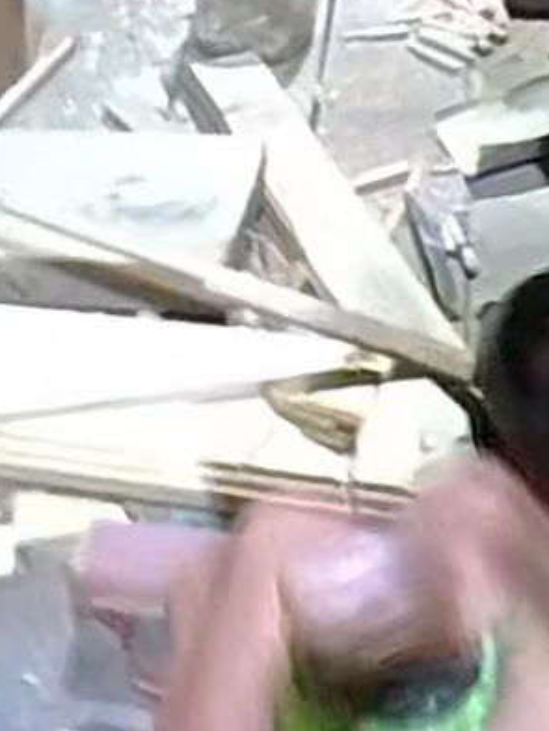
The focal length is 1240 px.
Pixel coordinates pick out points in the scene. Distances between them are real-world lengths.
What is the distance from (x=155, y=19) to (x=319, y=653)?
92.5 centimetres

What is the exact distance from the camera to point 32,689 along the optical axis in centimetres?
56.1

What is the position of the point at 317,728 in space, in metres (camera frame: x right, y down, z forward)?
(0.005, 0.047, 0.164)

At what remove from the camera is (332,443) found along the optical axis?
60.2cm

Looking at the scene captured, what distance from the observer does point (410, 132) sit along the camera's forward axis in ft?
2.859

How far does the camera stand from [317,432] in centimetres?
60.7

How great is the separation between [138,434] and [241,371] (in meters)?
0.065

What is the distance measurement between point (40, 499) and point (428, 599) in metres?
0.475

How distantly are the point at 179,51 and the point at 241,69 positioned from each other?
0.282ft

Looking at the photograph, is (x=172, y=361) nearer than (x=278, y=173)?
Yes

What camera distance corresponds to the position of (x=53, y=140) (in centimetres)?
76.7

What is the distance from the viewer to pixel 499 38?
3.181 feet

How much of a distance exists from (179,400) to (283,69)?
1.302ft

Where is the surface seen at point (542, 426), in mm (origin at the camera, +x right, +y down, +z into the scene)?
(121, 27, 573)

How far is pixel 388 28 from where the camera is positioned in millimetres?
988

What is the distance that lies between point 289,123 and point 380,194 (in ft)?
0.282

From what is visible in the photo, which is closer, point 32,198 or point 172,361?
point 172,361

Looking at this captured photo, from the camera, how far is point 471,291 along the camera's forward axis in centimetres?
75.6

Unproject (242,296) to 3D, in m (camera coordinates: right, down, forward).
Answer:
(-0.016, -0.035, 0.619)

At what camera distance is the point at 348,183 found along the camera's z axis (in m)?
0.828
